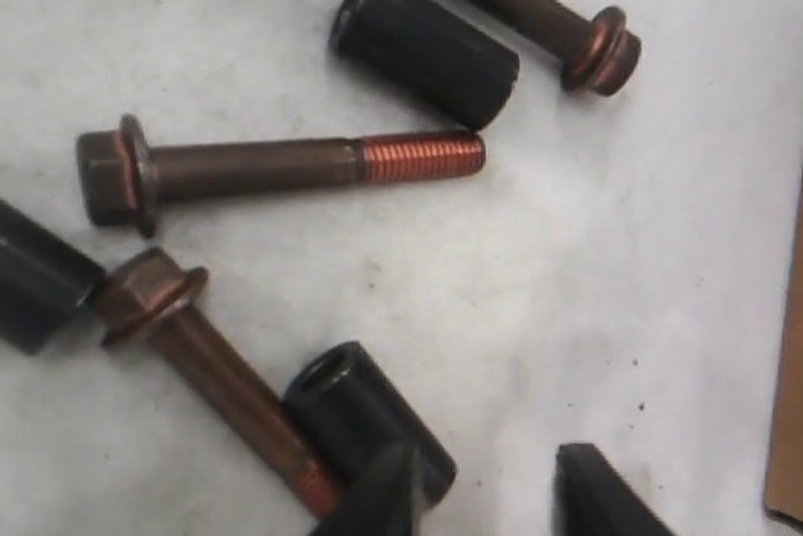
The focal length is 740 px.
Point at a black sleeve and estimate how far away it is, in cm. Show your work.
Location: (366, 419)
Opposite edges: (332, 467), (407, 406)
Span in pixels = sqrt((407 - 332)^2 + (467 - 406)^2) = 97 px
Real span ≈ 1.8 cm
Distance = focal length * real span / span in pixels = 740 * 1.8 / 97 = 13.7 cm
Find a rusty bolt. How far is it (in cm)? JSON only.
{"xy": [214, 363], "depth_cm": 13.0}
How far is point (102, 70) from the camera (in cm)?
13.0
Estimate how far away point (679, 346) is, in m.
0.19
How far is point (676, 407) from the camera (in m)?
0.19
